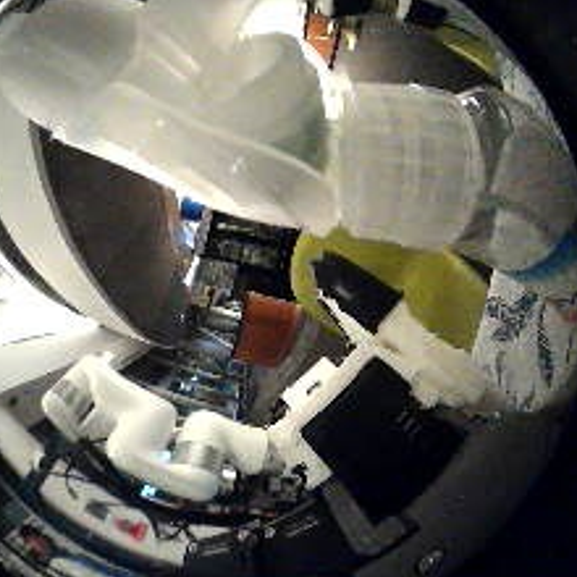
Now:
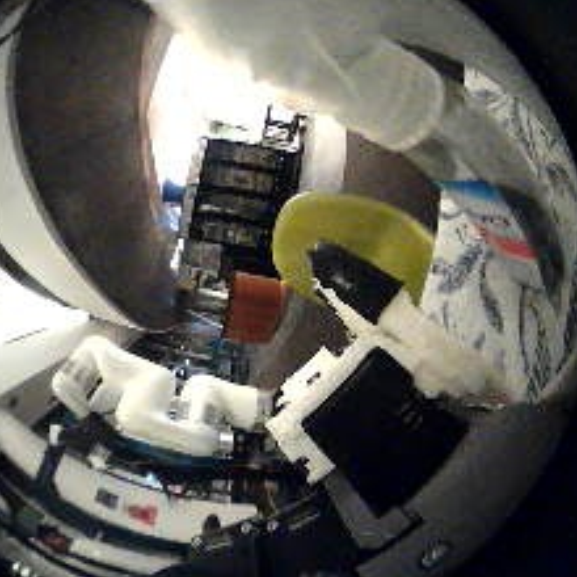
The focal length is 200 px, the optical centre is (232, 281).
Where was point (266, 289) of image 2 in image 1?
[279, 311]
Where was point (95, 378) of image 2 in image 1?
[88, 403]
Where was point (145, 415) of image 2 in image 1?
[139, 456]
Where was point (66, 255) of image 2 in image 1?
[80, 264]
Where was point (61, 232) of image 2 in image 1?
[76, 240]
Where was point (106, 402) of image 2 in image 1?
[98, 428]
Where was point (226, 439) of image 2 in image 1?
[228, 476]
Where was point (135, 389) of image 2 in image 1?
[130, 421]
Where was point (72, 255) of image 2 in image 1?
[85, 265]
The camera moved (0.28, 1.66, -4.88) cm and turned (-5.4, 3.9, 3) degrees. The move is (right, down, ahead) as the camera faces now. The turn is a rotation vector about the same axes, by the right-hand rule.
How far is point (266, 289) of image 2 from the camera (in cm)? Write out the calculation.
Same point in image 1: (279, 311)
Lens distortion: small
Without the rotation = (279, 311) rotated by (5.4, -3.9, -3) degrees = (265, 290)
Shift in x = 265 − 266 = -1 px, too small to triangulate
Depth ≈ 254.3 cm
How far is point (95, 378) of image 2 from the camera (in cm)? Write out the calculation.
Same point in image 1: (88, 403)
Lens distortion: too large to triangulate
Depth ≈ 36.8 cm
